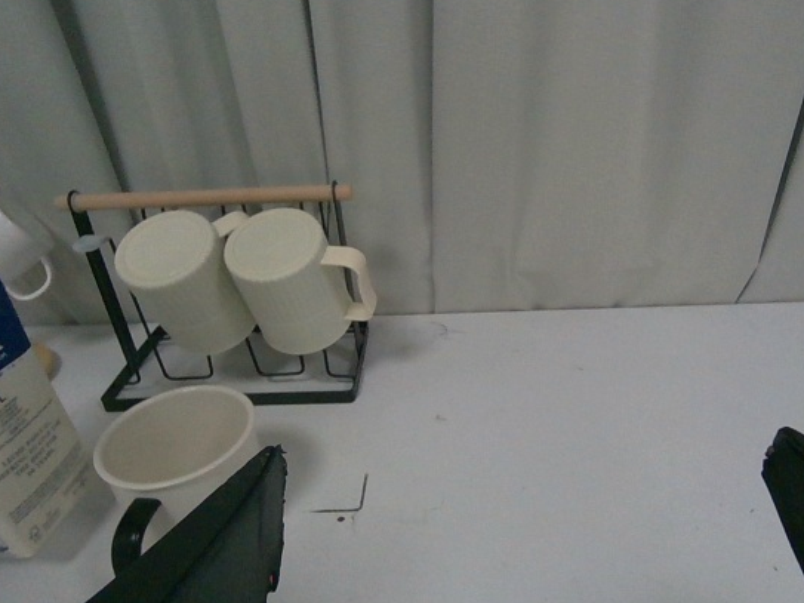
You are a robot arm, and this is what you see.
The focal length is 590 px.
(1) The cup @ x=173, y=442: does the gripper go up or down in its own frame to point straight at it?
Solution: down
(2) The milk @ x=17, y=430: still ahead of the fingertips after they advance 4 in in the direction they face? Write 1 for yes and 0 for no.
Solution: 1
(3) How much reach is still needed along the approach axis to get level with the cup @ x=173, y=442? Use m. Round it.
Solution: 0.23 m
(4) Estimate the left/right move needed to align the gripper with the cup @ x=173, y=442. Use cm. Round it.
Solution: 20 cm left
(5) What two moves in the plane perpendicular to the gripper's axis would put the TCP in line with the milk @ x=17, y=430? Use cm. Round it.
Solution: 26 cm left, 15 cm down
